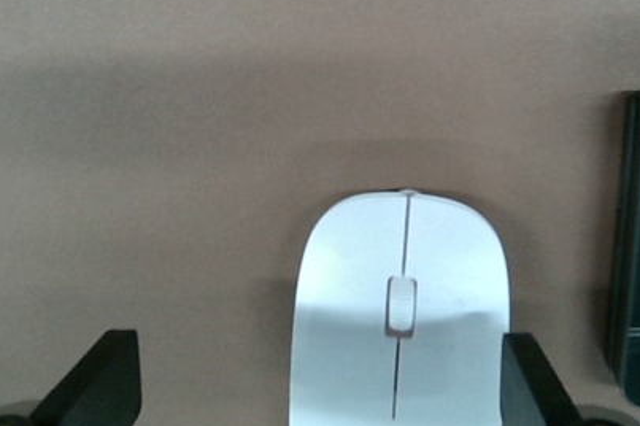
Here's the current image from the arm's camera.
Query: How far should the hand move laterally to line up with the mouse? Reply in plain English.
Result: Estimate: 21 mm right.
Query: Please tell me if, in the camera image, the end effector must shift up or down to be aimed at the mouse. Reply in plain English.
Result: Go up.
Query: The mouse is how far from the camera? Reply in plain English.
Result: Around 158 mm.
